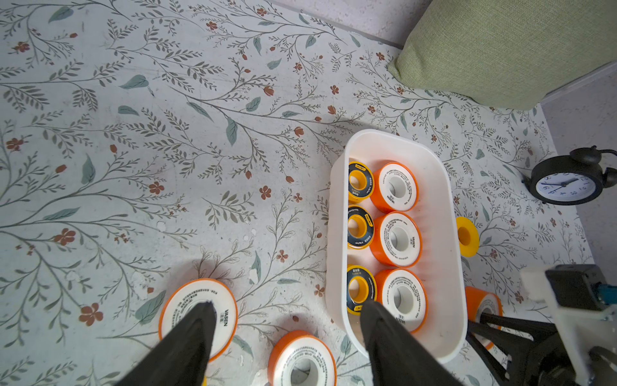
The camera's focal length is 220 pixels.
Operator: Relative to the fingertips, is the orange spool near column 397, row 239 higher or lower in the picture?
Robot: higher
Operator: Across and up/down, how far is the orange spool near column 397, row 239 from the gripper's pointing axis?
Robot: right: 150 millimetres / down: 111 millimetres
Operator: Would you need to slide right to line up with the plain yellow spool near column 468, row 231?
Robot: yep
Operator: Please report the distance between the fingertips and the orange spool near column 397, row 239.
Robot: 264 millimetres
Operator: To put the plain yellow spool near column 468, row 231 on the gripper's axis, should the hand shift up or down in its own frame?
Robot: down
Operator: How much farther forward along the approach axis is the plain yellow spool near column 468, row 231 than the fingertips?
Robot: 211 millimetres
